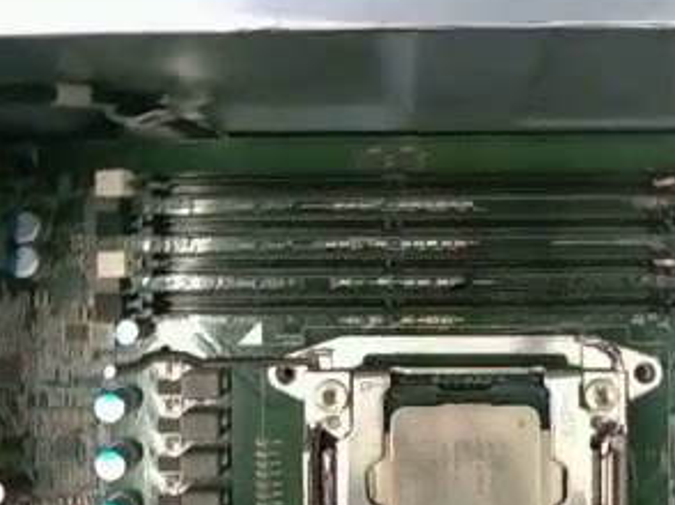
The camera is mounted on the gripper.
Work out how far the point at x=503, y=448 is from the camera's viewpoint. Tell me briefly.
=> The point at x=503, y=448 sits about 23.0 cm away.
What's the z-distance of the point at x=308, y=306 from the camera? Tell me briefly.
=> Looks like 24.0 cm.
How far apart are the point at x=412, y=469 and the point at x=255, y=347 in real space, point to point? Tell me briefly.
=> Roughly 5.1 cm.
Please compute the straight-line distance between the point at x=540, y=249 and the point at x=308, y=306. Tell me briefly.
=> Just about 6.2 cm.
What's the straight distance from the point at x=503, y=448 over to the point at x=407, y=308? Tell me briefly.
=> It comes to 4.3 cm.
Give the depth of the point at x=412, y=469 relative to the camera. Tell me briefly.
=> The camera is 23.3 cm from the point at x=412, y=469.
